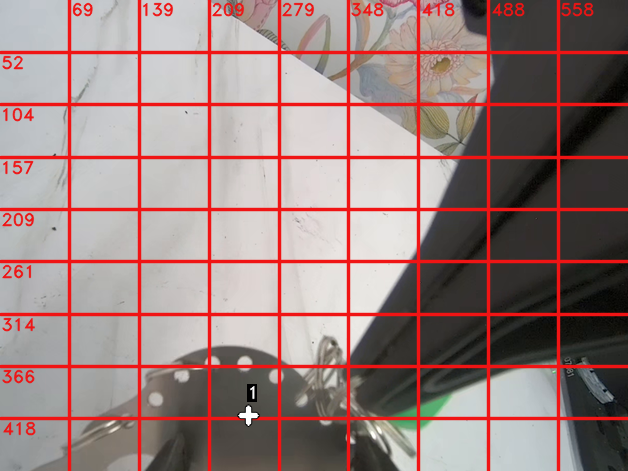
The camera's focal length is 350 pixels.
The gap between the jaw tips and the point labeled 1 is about 14 mm.
